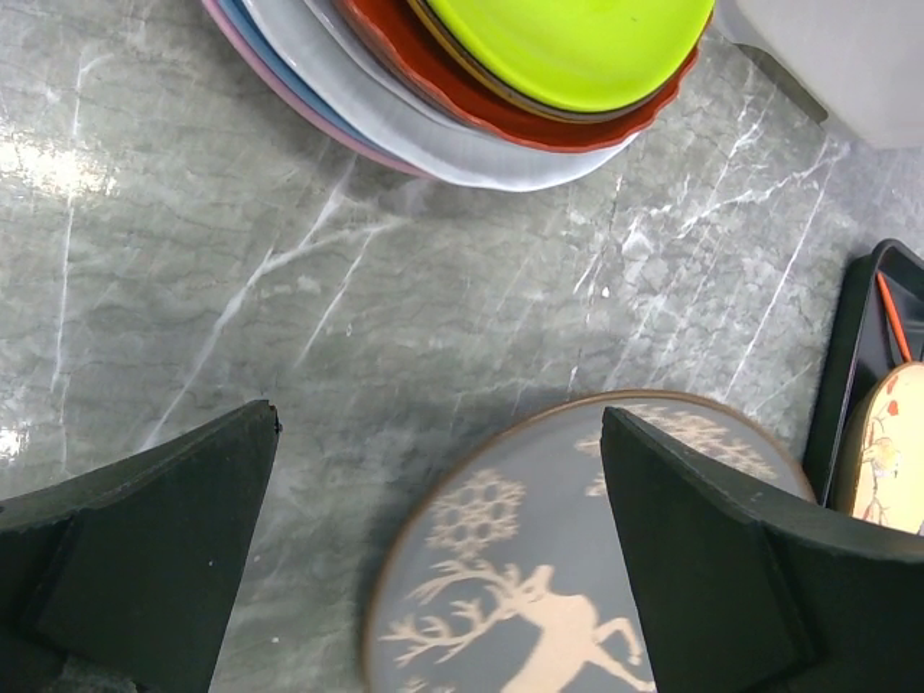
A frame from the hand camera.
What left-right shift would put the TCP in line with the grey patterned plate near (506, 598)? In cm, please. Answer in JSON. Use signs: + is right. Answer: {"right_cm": 2.6}
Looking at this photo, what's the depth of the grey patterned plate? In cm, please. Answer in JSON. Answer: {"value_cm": 24.2}
